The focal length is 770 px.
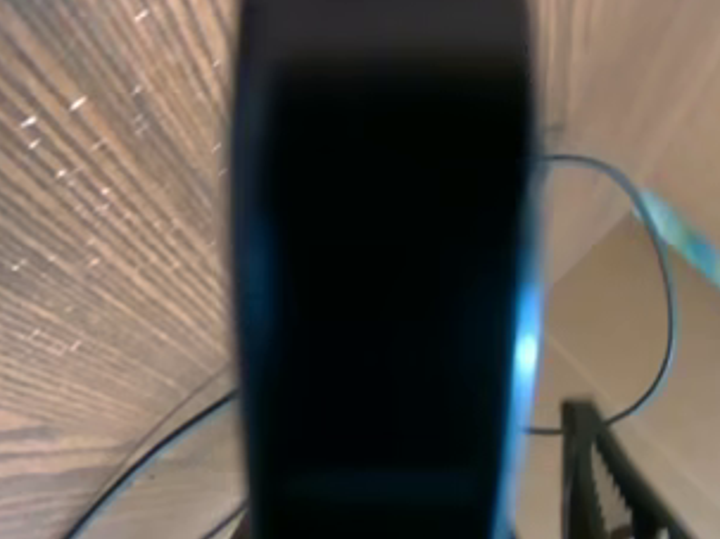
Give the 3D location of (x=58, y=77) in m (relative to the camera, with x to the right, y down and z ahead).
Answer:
(-0.060, -0.038, 0.150)

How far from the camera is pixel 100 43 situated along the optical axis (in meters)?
0.152

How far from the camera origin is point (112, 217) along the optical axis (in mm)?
199

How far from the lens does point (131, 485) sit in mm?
366

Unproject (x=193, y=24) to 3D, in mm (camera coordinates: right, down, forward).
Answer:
(-37, -54, 166)

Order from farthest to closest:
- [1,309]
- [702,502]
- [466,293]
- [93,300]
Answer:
[702,502]
[93,300]
[1,309]
[466,293]

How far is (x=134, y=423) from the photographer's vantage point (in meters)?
0.313

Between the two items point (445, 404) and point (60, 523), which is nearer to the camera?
point (445, 404)

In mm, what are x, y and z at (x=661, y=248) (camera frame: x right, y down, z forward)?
(411, -30, 1049)

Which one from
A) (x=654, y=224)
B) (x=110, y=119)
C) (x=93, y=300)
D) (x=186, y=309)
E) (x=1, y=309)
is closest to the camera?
(x=110, y=119)

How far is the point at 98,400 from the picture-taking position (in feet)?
0.900

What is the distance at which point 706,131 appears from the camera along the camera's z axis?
32.09 inches

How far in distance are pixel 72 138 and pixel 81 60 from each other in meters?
0.021

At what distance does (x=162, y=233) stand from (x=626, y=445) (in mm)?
886

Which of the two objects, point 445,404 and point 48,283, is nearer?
point 445,404

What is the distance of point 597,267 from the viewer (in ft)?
3.477

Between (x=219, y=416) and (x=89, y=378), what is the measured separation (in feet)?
0.447

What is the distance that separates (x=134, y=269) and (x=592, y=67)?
0.941 ft

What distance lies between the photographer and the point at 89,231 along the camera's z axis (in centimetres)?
19.6

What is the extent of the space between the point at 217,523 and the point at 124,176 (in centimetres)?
41.8

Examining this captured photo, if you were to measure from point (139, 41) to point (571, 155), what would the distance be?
0.411 m

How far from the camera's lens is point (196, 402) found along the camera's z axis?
348 mm
